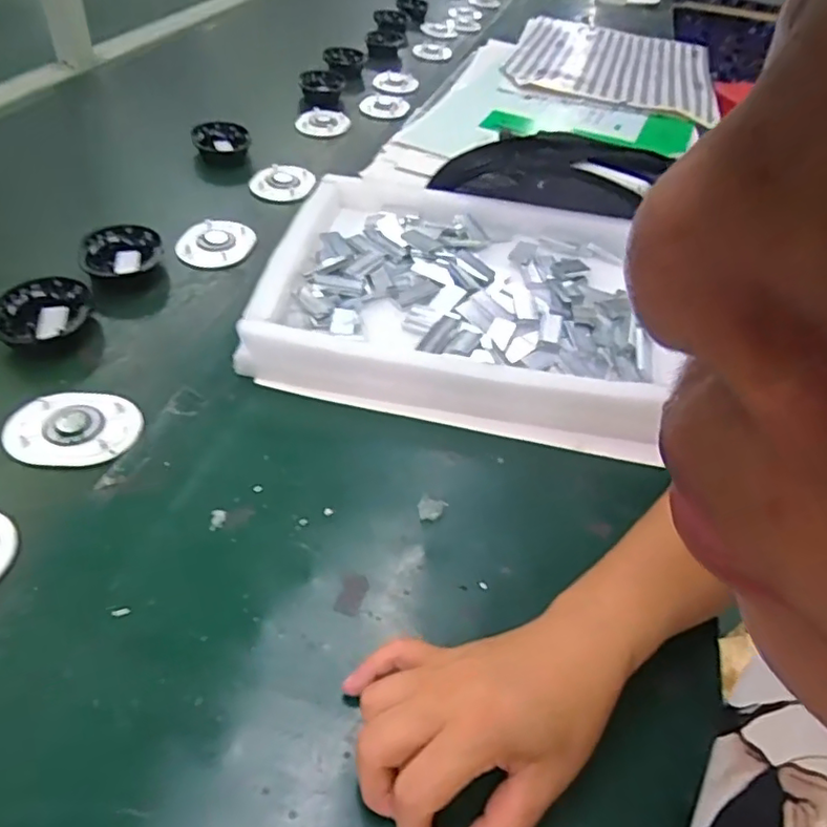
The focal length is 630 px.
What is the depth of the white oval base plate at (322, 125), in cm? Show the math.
Opposite edges: (296, 119), (348, 129)
Actual size ≈ 7.7 cm
Size in pixels = sqrt((348 - 296)^2 + (129 - 119)^2) = 53 px
Distance from the camera = focal length * actual size / size in pixels = 630 * 7.7 / 53 = 91.5 cm
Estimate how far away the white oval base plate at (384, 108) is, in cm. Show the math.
Opposite edges: (359, 104), (409, 111)
Actual size ≈ 8.0 cm
Size in pixels = sqrt((409 - 359)^2 + (111 - 104)^2) = 50 px
Distance from the camera = focal length * actual size / size in pixels = 630 * 8.0 / 50 = 100.8 cm
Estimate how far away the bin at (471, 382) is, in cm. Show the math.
Opposite edges: (262, 273), (682, 359)
Actual size ≈ 40.5 cm
Size in pixels = sqrt((682 - 262)^2 + (359 - 273)^2) = 429 px
Distance from the camera = focal length * actual size / size in pixels = 630 * 40.5 / 429 = 59.5 cm
